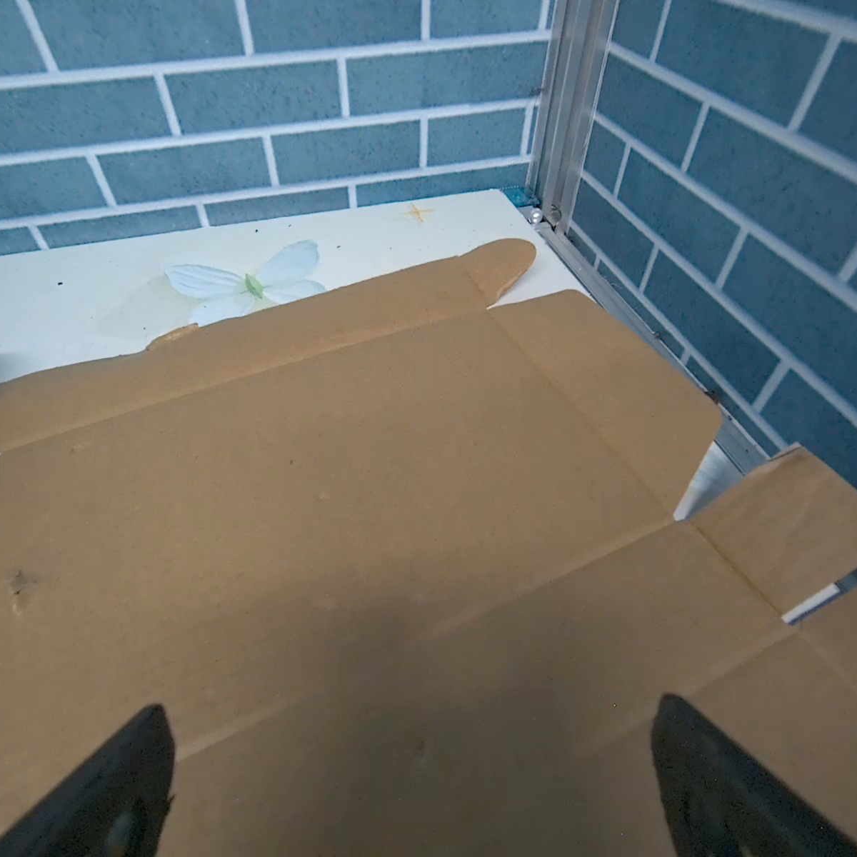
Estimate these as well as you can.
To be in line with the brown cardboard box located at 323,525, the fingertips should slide 3.2 cm left.
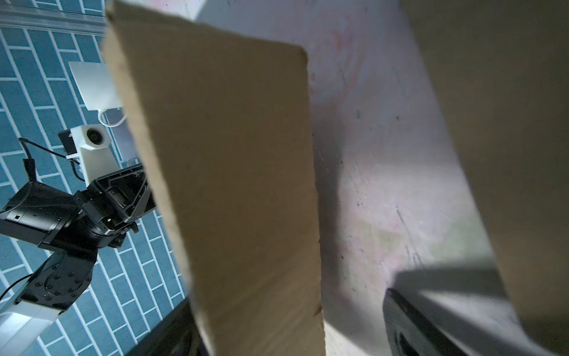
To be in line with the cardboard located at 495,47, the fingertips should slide 5.5 cm right.
